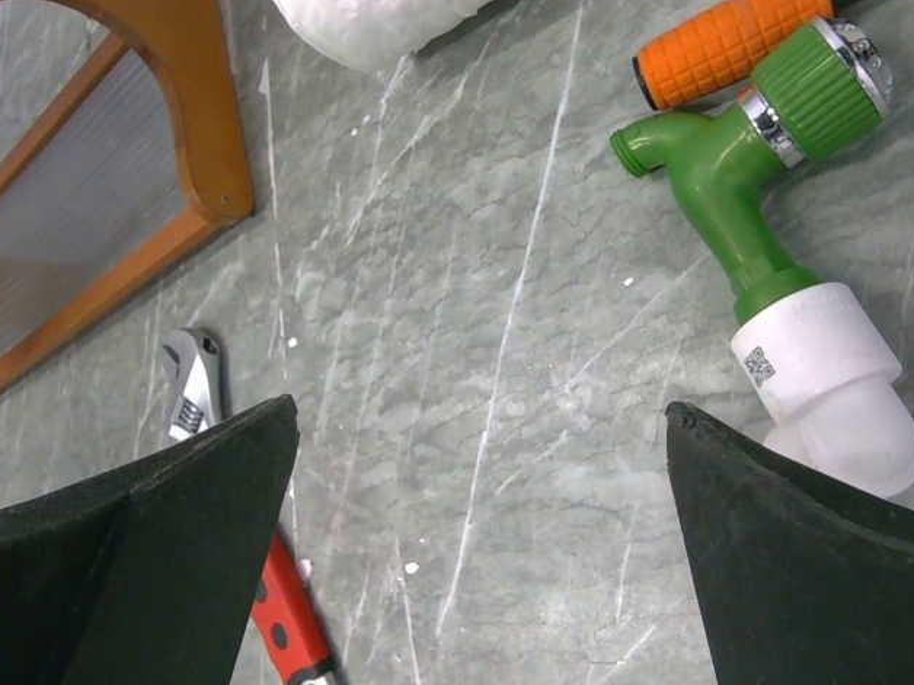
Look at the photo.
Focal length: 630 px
If the gripper must move away from the green tap, should it shift left or right in this view? -> left
Looking through the camera, which side of the green tap does the plain white paper towel roll not sit on, left or right? -> right
Which way should the red handle slide to get farther from the centre of the photo, left or right? -> left
Suppose a sheet of paper hides the photo's left half. Would most of the red handle be hidden? -> yes
Suppose a lens blur is added that grows stronger with distance from the camera. Which of the red handle or the green tap would be more blurred? -> the red handle
Suppose the red handle and the green tap were shifted, keeping their distances from the camera, so it looked straight through both. Which would be in front, the green tap or the red handle? -> the green tap
